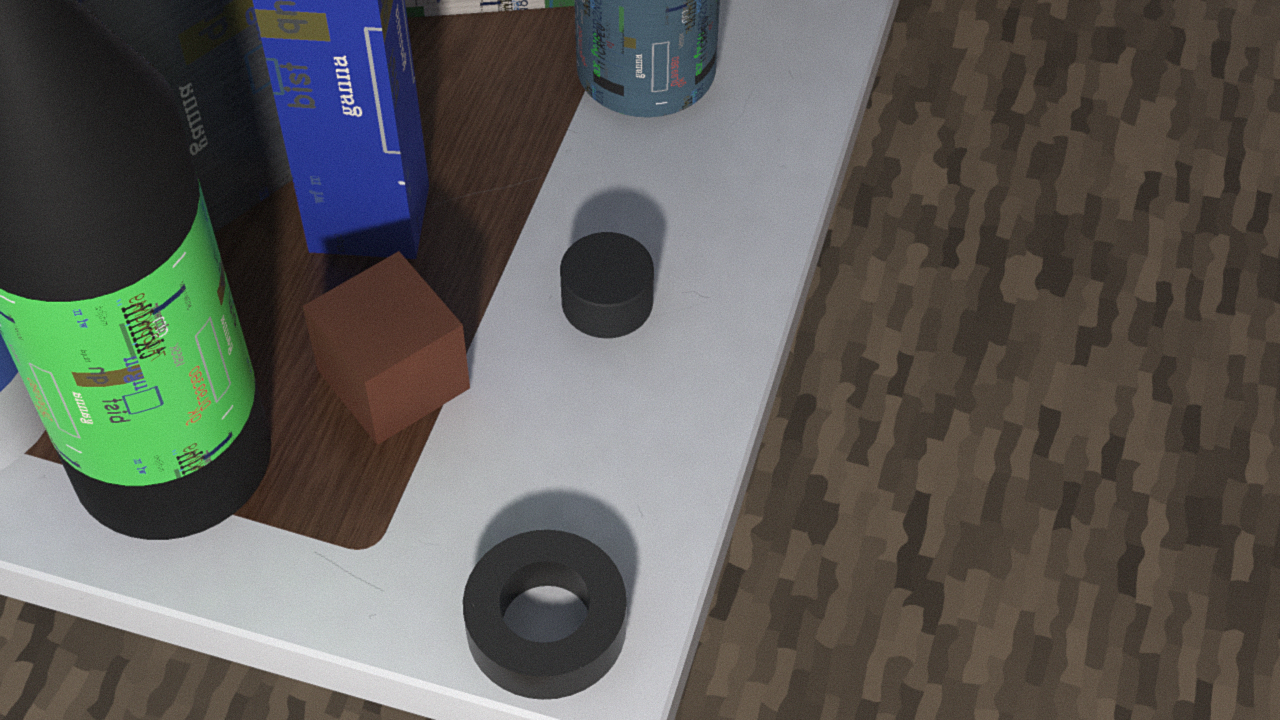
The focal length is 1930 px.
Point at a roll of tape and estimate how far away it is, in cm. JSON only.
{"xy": [529, 571], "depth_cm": 69.3}
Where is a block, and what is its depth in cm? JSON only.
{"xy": [388, 347], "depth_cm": 71.1}
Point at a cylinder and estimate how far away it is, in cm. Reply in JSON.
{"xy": [607, 284], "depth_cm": 75.4}
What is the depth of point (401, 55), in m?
0.721
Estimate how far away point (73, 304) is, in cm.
59.1
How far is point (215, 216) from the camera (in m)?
0.788
